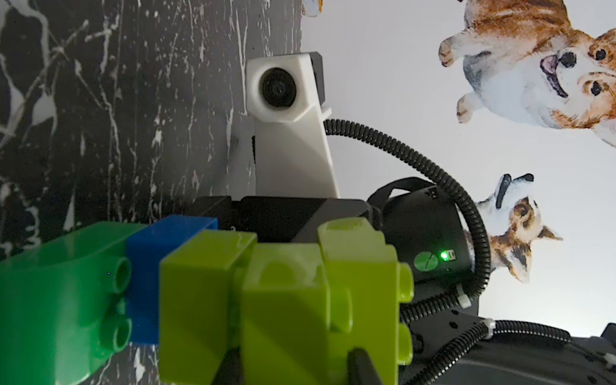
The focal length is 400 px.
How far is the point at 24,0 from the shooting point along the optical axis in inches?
3.87

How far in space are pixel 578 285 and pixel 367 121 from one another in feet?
1.504

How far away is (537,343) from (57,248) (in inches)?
12.99

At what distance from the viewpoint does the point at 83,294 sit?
106 millimetres

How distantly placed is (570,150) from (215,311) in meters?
0.784

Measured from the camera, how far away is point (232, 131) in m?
0.286

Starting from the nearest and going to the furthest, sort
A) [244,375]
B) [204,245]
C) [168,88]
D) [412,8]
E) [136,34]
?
[244,375], [204,245], [136,34], [168,88], [412,8]

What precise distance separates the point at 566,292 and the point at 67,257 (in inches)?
32.80

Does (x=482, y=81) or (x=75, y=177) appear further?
(x=482, y=81)

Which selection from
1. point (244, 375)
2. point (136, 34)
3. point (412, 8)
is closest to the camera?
point (244, 375)

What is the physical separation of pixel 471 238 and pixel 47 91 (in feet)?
0.711

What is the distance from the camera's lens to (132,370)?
0.173 m

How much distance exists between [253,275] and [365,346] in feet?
0.108

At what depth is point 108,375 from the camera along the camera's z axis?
6.08 inches

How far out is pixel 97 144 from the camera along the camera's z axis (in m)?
0.135

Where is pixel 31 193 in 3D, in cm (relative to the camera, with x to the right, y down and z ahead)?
(-7.6, 0.0, 10.8)

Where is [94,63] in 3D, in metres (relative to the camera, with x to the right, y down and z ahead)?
(-0.072, -0.041, 0.128)

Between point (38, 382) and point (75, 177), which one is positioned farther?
point (75, 177)

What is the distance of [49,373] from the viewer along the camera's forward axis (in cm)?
10.3

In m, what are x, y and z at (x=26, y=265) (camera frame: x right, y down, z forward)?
(-0.071, 0.017, 0.100)

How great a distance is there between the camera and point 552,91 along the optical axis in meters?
0.706

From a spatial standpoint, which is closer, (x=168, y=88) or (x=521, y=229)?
(x=168, y=88)

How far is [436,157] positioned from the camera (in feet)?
2.393
